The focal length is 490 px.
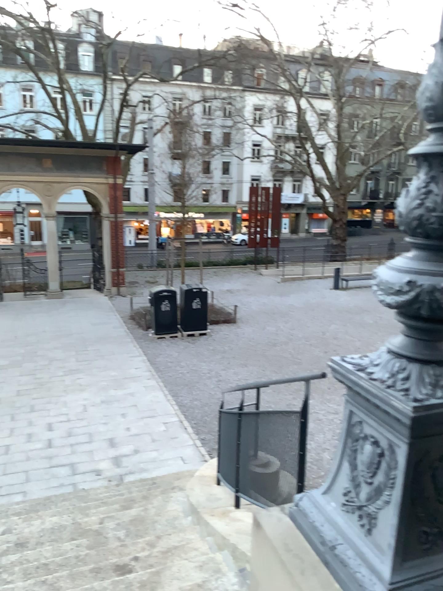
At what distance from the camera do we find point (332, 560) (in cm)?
181

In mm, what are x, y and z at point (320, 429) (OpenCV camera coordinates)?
(706, 989, 3434)

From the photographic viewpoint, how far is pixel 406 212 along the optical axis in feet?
5.22

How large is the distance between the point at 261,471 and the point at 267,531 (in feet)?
3.68

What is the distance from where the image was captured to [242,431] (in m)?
3.61

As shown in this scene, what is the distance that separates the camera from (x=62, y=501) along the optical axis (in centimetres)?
495

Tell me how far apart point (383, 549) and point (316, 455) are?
126 centimetres

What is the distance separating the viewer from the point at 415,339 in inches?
66.5

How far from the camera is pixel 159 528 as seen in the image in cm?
367

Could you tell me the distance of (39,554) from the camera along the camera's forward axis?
3340 millimetres

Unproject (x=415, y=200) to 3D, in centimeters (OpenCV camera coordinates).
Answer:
(64, -29, 159)

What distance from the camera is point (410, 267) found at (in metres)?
1.58

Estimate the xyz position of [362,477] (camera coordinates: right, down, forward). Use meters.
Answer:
(0.53, 0.70, 1.82)

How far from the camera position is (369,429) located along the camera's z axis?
1.76 metres

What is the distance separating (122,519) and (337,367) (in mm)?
2978
